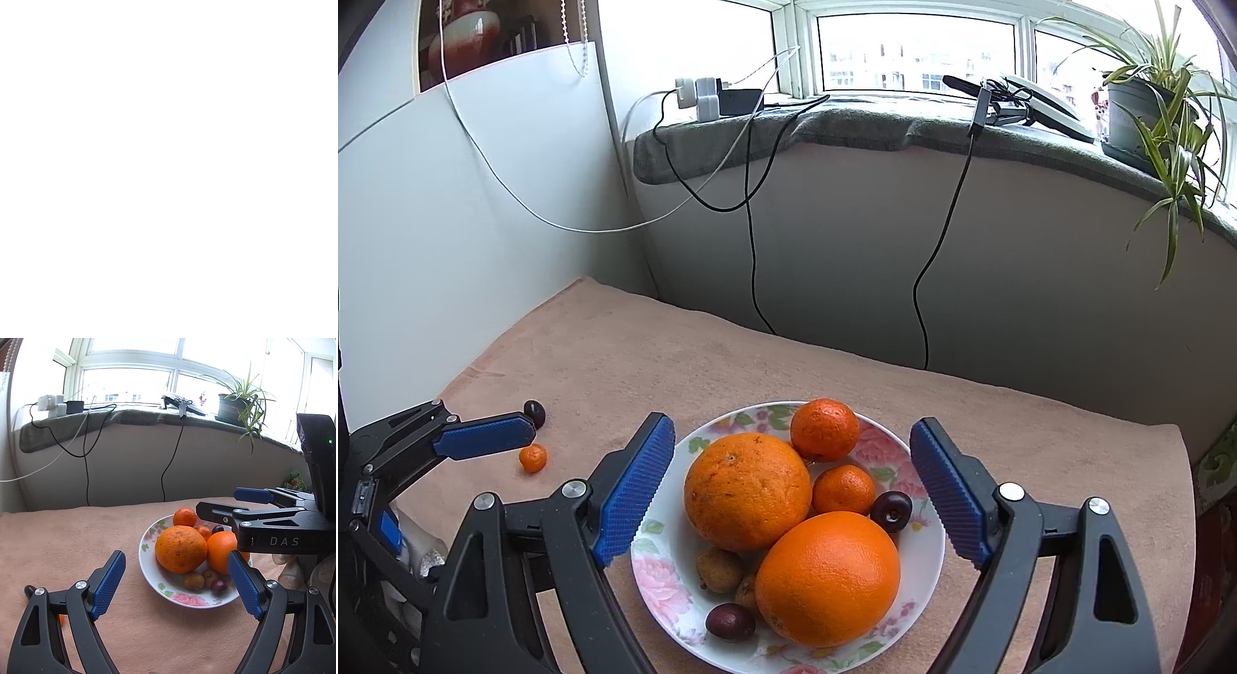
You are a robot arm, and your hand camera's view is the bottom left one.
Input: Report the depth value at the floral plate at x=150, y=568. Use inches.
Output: Its depth is about 8.0 in.
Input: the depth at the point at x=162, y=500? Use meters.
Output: Around 0.528 m.
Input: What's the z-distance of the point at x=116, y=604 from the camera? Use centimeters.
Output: About 17.3 cm from the camera.
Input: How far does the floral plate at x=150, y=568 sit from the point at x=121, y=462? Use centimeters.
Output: Somewhere around 31.2 cm.
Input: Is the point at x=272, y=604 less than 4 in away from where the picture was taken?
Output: yes
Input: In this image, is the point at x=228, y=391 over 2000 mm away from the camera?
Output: no
